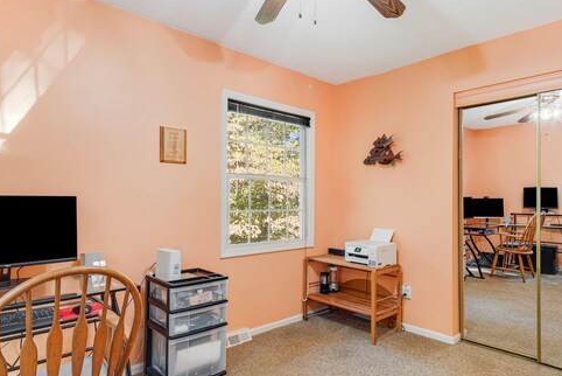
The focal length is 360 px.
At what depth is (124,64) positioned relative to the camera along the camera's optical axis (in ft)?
8.62

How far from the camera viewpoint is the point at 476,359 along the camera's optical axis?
274 centimetres

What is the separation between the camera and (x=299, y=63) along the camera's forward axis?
11.6 feet

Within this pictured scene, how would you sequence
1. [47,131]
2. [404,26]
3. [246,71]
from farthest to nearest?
[246,71]
[404,26]
[47,131]

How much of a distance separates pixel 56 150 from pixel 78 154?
0.41 feet

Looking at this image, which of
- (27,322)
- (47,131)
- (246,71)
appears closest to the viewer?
(27,322)

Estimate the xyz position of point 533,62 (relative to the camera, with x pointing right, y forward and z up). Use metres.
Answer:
(1.93, 2.74, 0.95)

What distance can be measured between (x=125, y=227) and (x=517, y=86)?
3161 millimetres

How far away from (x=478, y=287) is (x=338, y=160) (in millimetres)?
1906

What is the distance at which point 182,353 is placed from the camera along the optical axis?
2321 millimetres

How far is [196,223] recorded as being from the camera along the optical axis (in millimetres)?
2962

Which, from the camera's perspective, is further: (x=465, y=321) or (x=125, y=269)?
(x=465, y=321)

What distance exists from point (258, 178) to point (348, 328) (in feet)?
5.59

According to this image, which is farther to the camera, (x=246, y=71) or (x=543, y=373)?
(x=246, y=71)

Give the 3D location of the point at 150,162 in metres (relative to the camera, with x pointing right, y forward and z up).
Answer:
(-0.97, 2.73, 0.18)

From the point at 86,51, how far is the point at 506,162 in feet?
10.7

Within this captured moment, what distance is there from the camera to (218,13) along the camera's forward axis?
2.64m

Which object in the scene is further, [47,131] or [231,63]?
[231,63]

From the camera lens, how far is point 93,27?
98.5 inches

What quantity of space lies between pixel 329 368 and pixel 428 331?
1.14 metres

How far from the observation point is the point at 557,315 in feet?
8.72

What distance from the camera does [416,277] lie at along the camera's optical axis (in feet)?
10.9

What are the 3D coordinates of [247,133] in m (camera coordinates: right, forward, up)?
(-0.31, 3.44, 0.51)
